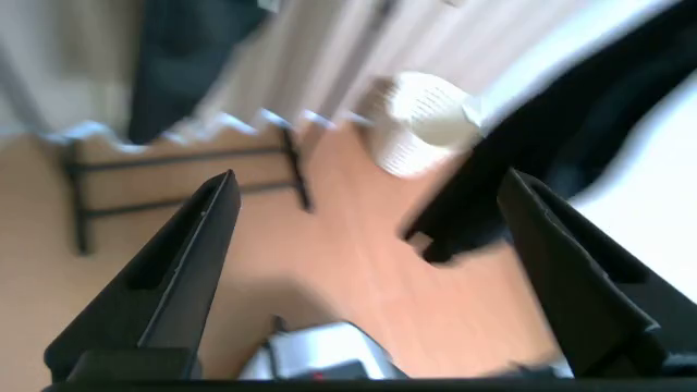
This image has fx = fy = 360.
[request] Could you check which is nearer to the camera, point (254,372) or point (657,141)?
[reply] point (254,372)
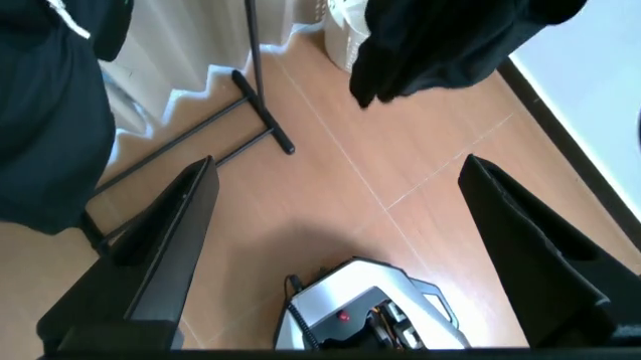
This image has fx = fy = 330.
[request] Could you check which is nearer to the camera, point (366,178) or point (40,82)?
[reply] point (40,82)
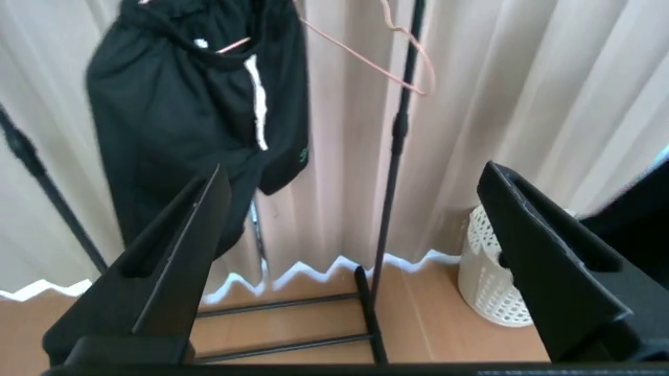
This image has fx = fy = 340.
[request] Could you check which is nearer to the camera, point (275,186) or point (336,326)?
[reply] point (275,186)
